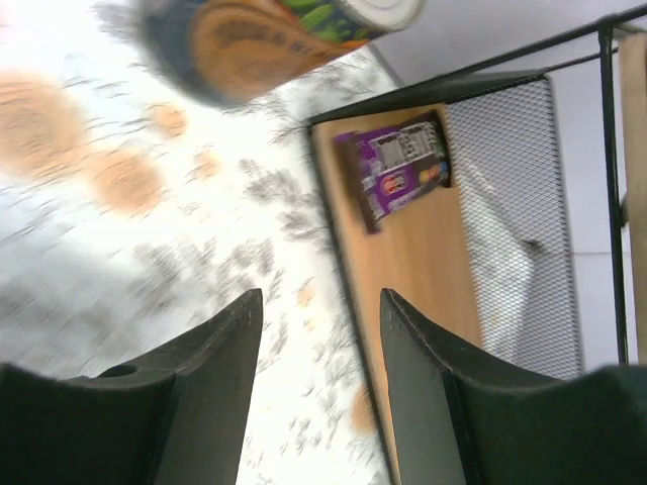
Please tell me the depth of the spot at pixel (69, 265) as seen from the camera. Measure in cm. roughly 16 centimetres
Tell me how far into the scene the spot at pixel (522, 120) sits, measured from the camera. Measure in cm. roughly 33 centimetres
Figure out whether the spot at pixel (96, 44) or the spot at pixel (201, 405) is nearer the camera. the spot at pixel (201, 405)
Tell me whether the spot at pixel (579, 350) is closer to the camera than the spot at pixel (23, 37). no
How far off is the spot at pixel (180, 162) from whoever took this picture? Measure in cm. roughly 19 centimetres
